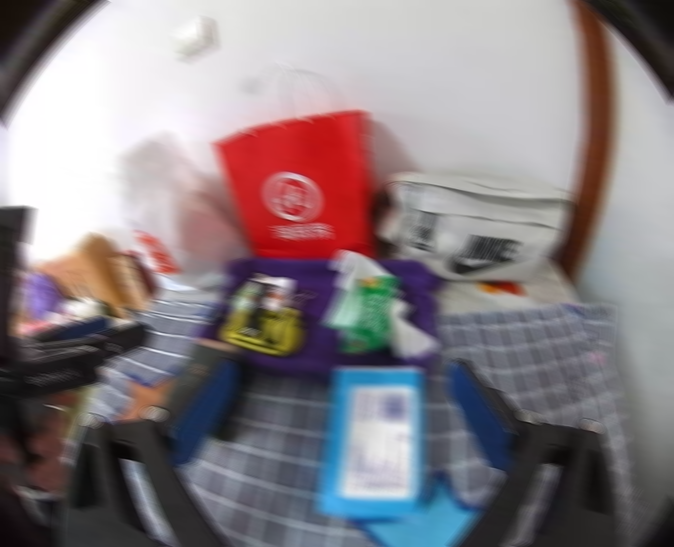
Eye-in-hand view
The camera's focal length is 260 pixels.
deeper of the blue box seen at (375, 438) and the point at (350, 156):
point at (350, 156)
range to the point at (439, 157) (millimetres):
420
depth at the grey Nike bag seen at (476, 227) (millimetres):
357
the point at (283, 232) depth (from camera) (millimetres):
441
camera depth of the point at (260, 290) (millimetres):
389
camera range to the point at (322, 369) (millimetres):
298
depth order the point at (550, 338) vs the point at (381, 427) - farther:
point at (550, 338)
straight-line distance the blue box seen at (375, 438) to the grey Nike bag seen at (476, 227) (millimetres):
326
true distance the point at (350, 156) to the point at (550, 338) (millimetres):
411
